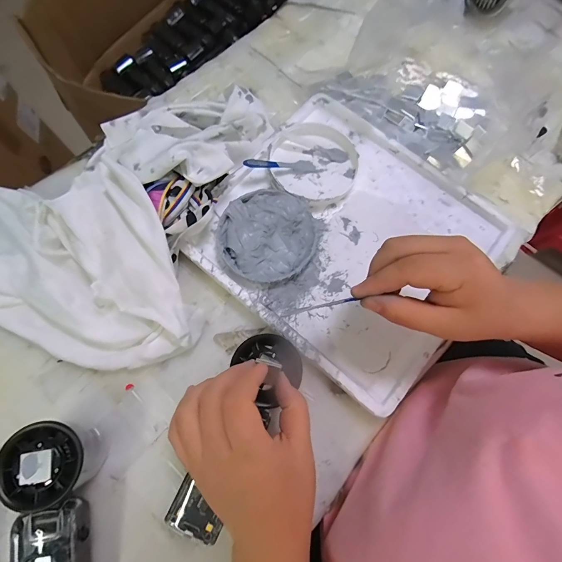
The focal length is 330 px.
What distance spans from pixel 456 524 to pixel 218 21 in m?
1.071

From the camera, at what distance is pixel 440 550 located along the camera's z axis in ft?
0.561

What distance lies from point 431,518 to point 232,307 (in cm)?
22.8

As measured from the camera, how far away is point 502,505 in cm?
17.1

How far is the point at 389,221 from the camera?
35.3 centimetres

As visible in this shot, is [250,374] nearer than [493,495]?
No

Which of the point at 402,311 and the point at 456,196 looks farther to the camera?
the point at 456,196

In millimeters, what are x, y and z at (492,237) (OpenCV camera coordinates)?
(230, -47, 354)

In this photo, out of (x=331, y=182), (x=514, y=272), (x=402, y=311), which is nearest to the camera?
(x=402, y=311)

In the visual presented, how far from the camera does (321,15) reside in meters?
0.449

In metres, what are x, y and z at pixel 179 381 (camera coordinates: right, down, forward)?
(-0.097, 0.096, 0.310)

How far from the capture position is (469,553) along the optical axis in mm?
165

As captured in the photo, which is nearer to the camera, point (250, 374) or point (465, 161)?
point (250, 374)

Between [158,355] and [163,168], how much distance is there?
0.173m

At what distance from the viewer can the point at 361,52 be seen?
16.41 inches

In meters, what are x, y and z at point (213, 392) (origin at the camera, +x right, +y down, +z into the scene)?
(-0.046, 0.076, 0.222)

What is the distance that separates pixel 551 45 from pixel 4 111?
111.0 cm

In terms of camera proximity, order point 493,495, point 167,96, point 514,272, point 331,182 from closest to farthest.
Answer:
1. point 493,495
2. point 331,182
3. point 167,96
4. point 514,272

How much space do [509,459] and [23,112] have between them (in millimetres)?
1195

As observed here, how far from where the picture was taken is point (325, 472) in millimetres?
294

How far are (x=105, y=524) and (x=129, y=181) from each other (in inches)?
11.71

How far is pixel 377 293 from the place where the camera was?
233 millimetres

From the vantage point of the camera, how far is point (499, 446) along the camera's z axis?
18.8 cm
